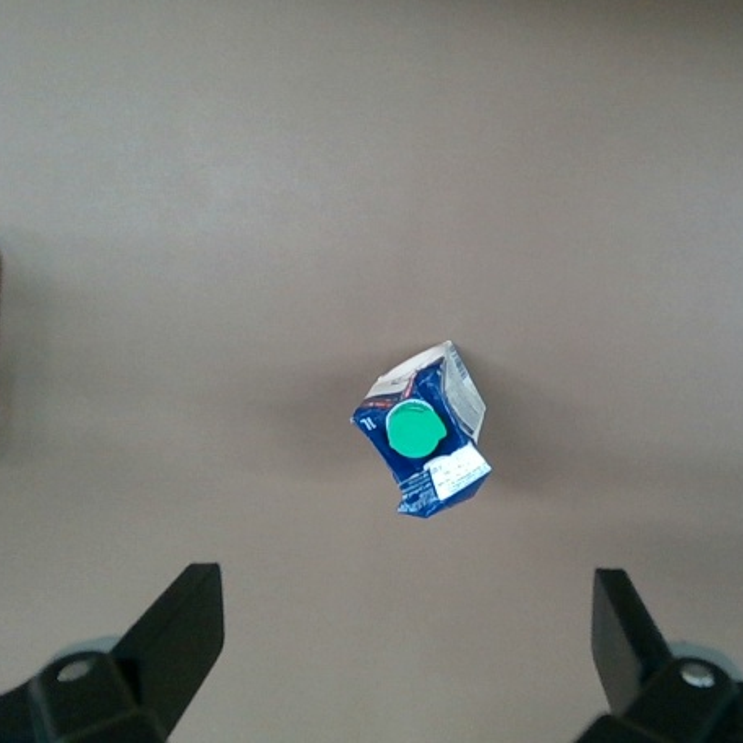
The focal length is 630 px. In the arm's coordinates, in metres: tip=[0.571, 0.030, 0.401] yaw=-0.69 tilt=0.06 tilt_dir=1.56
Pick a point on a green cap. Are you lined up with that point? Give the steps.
Green cap: at (416, 429)
Going straight down, the gripper lands at: (446, 430)
Gap right in the picture ≈ -0.018 m
Gap up in the picture ≈ 0.002 m
Picture right, in the arm's axes = (cos(yaw), sin(yaw)) = (cos(-0.69), sin(-0.69)) = (0.771, -0.637)
Picture up, in the arm's axes = (-sin(yaw), cos(yaw)) = (0.637, 0.771)
Move = gap right × picture right + gap up × picture up = -0.018 × (0.771, -0.637) + 0.002 × (0.637, 0.771) = (-0.013, 0.013) m
Target = tip + move = (0.571, 0.030) + (-0.013, 0.013) = (0.558, 0.043) m
Distance to move = √((-0.013)² + 0.013²) = 0.018 m
Lined up (within 0.02 m)? 0.018 < 0.02, so yes
